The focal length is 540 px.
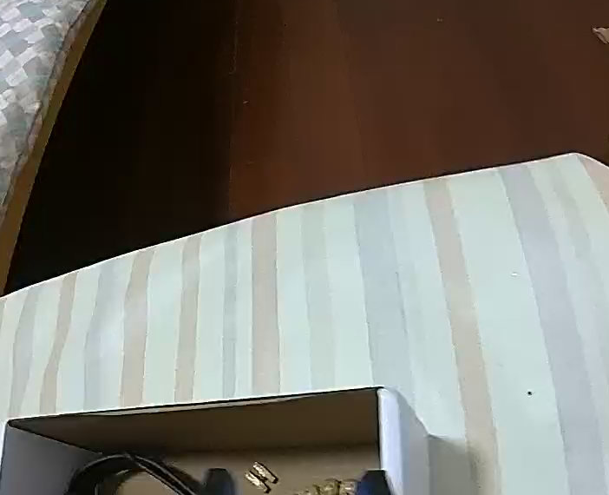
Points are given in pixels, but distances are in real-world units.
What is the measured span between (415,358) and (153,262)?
6.70 inches

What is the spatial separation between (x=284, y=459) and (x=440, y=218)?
136 mm

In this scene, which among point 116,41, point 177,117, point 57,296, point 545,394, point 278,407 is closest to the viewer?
point 278,407

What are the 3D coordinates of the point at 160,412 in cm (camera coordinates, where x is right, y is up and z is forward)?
(-5.3, -5.8, 18.2)

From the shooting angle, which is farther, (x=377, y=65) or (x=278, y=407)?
(x=377, y=65)

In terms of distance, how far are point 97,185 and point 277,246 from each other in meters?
0.968

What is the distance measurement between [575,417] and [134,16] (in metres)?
1.717

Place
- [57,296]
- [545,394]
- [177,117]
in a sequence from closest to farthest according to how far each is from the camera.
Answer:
[545,394] < [57,296] < [177,117]

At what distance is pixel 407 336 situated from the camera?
23.3cm

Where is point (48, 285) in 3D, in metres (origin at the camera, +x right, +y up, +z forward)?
(-0.181, -0.021, 0.348)

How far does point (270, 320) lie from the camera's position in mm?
264

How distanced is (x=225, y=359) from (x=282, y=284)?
48mm

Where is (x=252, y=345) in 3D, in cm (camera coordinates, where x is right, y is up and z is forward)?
(-2.6, -4.8, 26.1)

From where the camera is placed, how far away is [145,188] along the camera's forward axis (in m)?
1.062

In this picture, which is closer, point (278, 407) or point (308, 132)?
point (278, 407)

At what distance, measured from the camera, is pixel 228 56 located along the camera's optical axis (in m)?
1.208

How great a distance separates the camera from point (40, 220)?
1153 millimetres

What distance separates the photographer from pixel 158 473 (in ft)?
0.732

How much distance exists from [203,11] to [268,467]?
1.420 m

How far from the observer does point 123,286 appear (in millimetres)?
315

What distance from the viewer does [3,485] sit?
0.627 ft

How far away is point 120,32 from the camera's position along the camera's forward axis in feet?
4.994

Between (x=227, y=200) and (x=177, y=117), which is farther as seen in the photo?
(x=177, y=117)
